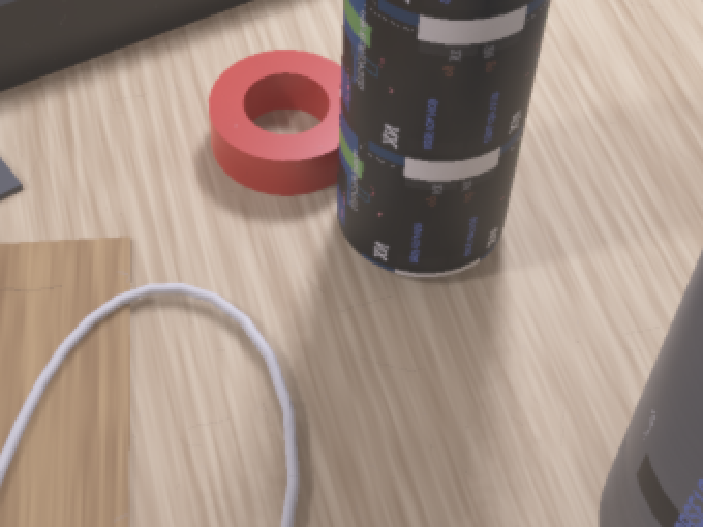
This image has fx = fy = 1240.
### What depth does the camera see the jar @ [441, 38] at? Answer in cm. Reply in plain English.
The camera sees the jar @ [441, 38] at a depth of 34.6 cm.

### What's the camera's distance to the point at [362, 77]? Answer in cm. Reply in plain English.
The point at [362, 77] lies at roughly 37.4 cm from the camera.

### Do you think the point at [145, 1] or the point at [445, 7] is closer to the camera? Reply in plain English.
In this photo, of the point at [145, 1] and the point at [445, 7], the one closer to the camera is the point at [445, 7].

### Give me the range from the camera to the point at [238, 42]. Answer in cm. Reply in plain English.
The distance from the camera to the point at [238, 42] is 50.9 cm.

### Which is nearer in depth, the point at [245, 106] or the point at [621, 511]? Reply in plain English.
Of the point at [245, 106] and the point at [621, 511], the one in front from the camera's view is the point at [621, 511].

### distance camera the point at [112, 399]
Answer in cm. Reply in plain English.
From where the picture was taken, the point at [112, 399] is about 40.1 cm away.

### How far from the point at [238, 42] is the jar @ [441, 38]? Answer in cm. Reply in plain English.
distance from the jar @ [441, 38] to the point at [238, 42] is roughly 18.0 cm

